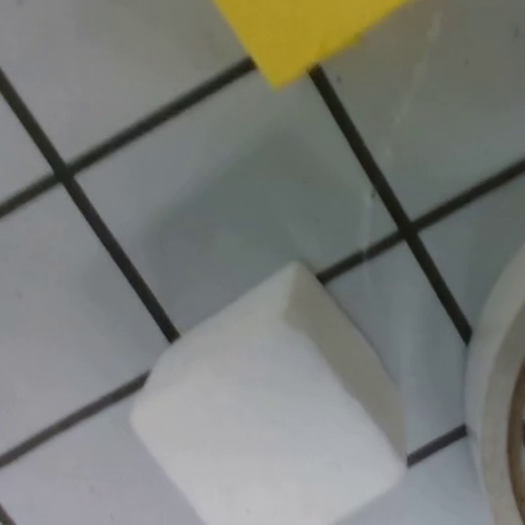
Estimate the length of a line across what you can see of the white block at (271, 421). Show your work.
Actual size: about 4.4 cm
Opposite edges: (177, 485), (374, 353)
Size in the image = sqrt((374 - 177)^2 + (485 - 353)^2) = 237 px
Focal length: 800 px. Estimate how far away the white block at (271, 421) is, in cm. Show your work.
Distance = focal length * actual size / size in the image = 800 * 4.4 / 237 = 14.9 cm
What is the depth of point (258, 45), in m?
0.120
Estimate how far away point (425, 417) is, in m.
0.165
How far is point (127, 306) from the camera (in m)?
0.160
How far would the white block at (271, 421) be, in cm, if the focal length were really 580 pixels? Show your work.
Distance = focal length * actual size / size in the image = 580 * 4.4 / 237 = 10.8 cm
